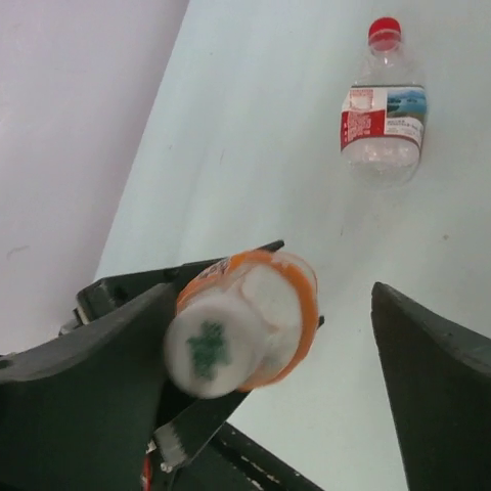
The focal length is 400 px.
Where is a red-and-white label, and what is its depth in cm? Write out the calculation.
Location: (374, 112)
Edges: (341, 117), (424, 116)
Size in the image = sqrt((424 - 341)**2 + (117 - 116)**2) = 83 px
Physical size ~ 7.6 cm
Depth = focal length * physical size / size in the image = 400 * 7.6 / 83 = 36.6 cm
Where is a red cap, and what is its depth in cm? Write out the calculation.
Location: (388, 25)
Edges: (368, 31), (400, 27)
Size in the image = sqrt((400 - 368)**2 + (31 - 27)**2) = 32 px
Physical size ~ 3.1 cm
Depth = focal length * physical size / size in the image = 400 * 3.1 / 32 = 38.8 cm
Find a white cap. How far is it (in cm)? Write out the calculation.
Location: (215, 340)
Edges: (174, 381), (252, 311)
Size in the image = sqrt((252 - 174)**2 + (381 - 311)**2) = 105 px
Physical size ~ 3.5 cm
Depth = focal length * physical size / size in the image = 400 * 3.5 / 105 = 13.3 cm
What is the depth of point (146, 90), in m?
0.795
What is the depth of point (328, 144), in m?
0.460
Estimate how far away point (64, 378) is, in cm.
7.4
